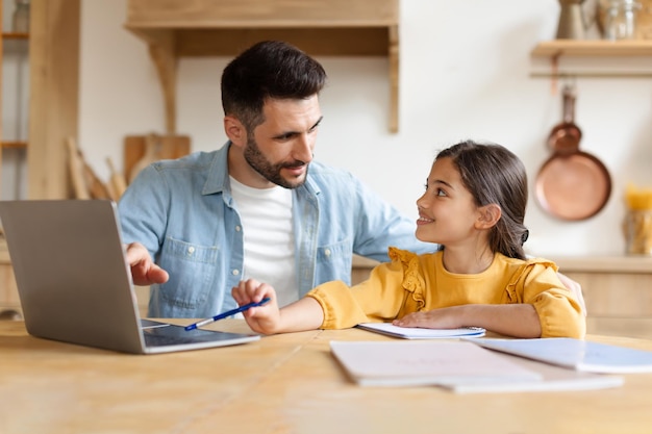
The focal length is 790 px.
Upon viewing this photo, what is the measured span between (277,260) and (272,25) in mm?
1085

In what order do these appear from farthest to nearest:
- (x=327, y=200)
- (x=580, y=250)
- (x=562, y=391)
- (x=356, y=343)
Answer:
(x=580, y=250)
(x=327, y=200)
(x=356, y=343)
(x=562, y=391)

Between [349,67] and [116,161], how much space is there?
3.39 feet

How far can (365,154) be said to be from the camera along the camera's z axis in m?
3.14

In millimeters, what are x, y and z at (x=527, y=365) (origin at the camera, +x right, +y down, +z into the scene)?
(234, 173, 915)

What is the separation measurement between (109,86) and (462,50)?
56.9 inches

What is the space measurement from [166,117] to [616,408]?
2.66 metres

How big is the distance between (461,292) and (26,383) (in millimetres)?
872

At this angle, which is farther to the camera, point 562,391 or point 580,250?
point 580,250

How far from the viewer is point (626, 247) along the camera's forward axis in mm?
3066

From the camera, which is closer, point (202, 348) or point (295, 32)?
point (202, 348)

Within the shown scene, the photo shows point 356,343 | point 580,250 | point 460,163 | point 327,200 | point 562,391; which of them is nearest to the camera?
point 562,391

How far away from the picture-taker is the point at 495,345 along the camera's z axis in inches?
41.0

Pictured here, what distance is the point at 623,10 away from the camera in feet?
9.57

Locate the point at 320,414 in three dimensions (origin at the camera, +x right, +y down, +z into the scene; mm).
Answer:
(-5, 178, 710)

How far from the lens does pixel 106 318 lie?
104 cm

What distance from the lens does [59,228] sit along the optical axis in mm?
1050

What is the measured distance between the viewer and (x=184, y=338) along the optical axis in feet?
3.68

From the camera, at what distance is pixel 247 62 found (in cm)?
192

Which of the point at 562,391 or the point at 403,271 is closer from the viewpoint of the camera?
the point at 562,391

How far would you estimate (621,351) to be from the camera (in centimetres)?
105

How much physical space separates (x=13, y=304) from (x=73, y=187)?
581 mm

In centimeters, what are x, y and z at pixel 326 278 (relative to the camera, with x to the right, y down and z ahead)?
(0, 16, 201)
